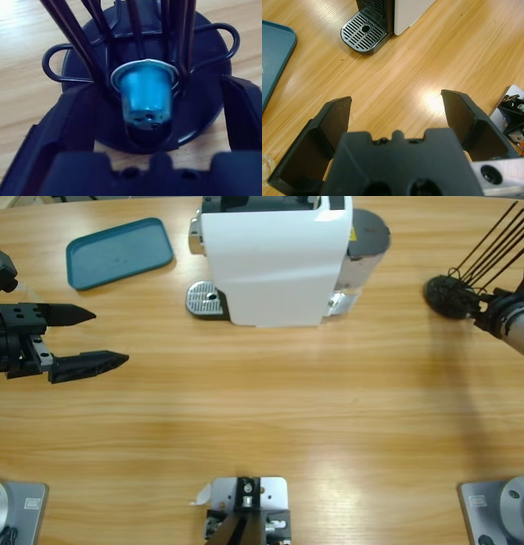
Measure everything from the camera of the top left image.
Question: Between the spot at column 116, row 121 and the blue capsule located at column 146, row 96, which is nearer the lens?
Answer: blue capsule located at column 146, row 96

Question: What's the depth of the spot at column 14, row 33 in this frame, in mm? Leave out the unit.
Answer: 194

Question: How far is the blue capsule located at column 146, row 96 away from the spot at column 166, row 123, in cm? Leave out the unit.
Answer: 2.0

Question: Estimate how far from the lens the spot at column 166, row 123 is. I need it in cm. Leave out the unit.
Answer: 12.6

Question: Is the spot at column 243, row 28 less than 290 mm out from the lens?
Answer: yep

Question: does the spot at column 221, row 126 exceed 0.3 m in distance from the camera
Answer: nope

